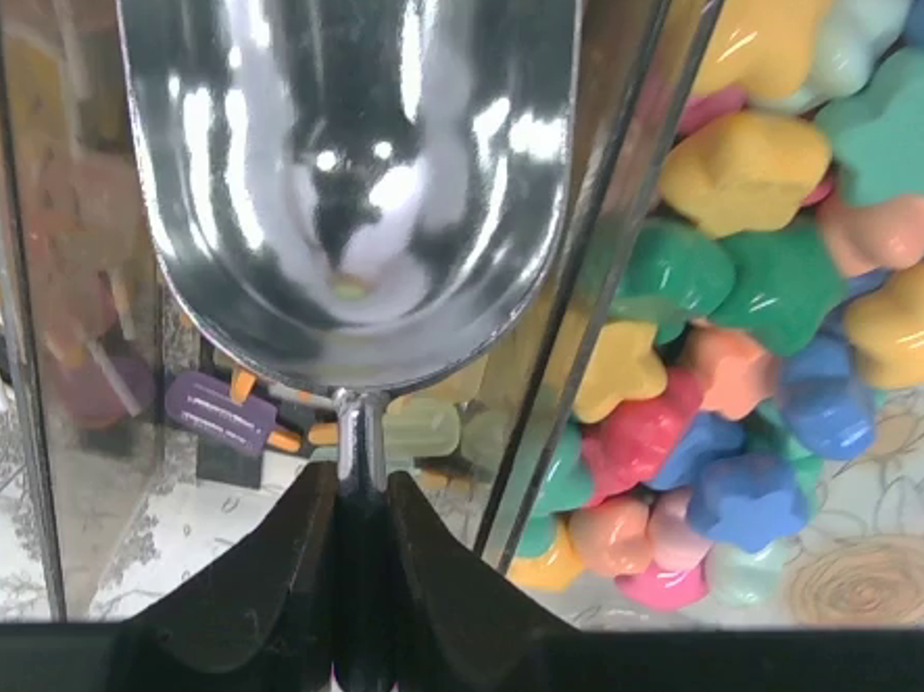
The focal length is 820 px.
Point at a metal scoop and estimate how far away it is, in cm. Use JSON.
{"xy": [351, 53], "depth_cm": 10.3}
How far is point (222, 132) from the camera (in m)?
0.11
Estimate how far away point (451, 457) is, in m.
0.20
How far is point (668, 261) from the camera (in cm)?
13.1
